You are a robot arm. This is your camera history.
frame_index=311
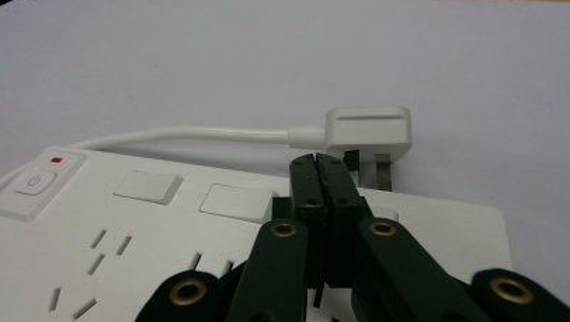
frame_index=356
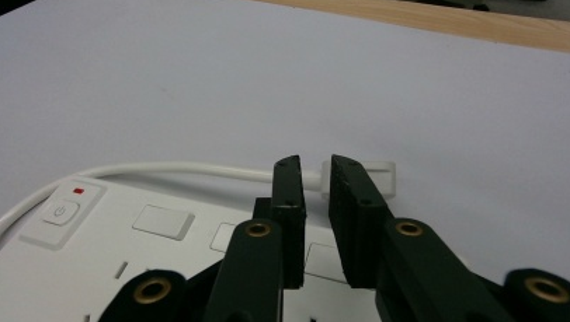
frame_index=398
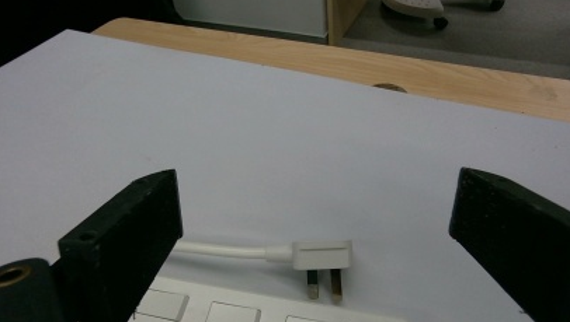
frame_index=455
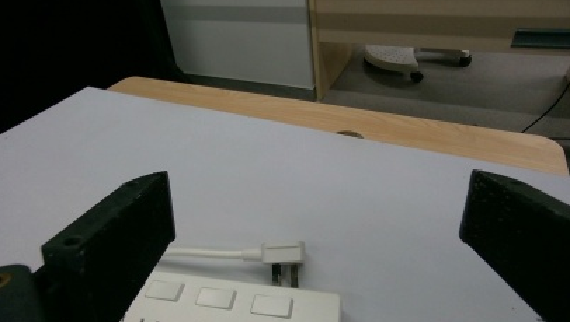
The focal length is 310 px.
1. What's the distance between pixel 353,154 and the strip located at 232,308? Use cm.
The distance separating pixel 353,154 and the strip located at 232,308 is roughly 22.4 cm.
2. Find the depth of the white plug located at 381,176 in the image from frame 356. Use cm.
In camera coordinates, the white plug located at 381,176 in the image from frame 356 has a depth of 14.2 cm.
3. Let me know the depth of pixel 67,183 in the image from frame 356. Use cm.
Looking through the camera, pixel 67,183 in the image from frame 356 is about 17.4 cm away.
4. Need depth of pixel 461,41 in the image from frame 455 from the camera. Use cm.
Pixel 461,41 in the image from frame 455 sits 119.6 cm from the camera.
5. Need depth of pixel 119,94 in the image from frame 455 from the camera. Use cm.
Relative to the camera, pixel 119,94 in the image from frame 455 sits at a depth of 58.1 cm.
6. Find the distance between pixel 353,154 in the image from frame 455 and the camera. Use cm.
Seen from the camera, pixel 353,154 in the image from frame 455 lies at a depth of 37.1 cm.
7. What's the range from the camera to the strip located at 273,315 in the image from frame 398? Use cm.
The photo places the strip located at 273,315 in the image from frame 398 at a depth of 16.4 cm.
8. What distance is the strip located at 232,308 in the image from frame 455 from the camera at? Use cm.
The strip located at 232,308 in the image from frame 455 lies at roughly 22.3 cm from the camera.
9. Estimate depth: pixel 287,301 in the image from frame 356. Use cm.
From the lens, pixel 287,301 in the image from frame 356 is about 11.9 cm away.
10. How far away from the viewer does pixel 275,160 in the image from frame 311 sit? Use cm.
Pixel 275,160 in the image from frame 311 lies at roughly 16.4 cm from the camera.
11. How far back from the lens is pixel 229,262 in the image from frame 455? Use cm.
The estimated depth of pixel 229,262 in the image from frame 455 from the camera is 28.0 cm.
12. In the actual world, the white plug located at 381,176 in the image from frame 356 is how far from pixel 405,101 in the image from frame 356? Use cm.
distance from the white plug located at 381,176 in the image from frame 356 to pixel 405,101 in the image from frame 356 is roughly 10.3 cm
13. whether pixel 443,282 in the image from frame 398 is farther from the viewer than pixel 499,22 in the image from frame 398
No
